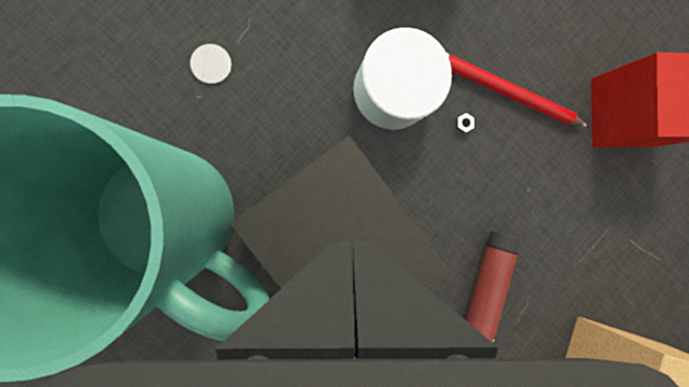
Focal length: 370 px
Estimate depth: the cylinder near <402, 79>. Reply in plain English. -> The cylinder near <402, 79> sits about 0.193 meters away.
I'd like the distance from the camera to the nut near <467, 119>. Reply in plain English. -> The depth is 0.229 meters.
Depth estimate for the pen near <514, 91>, please. Reply in plain English. -> Around 0.228 meters.
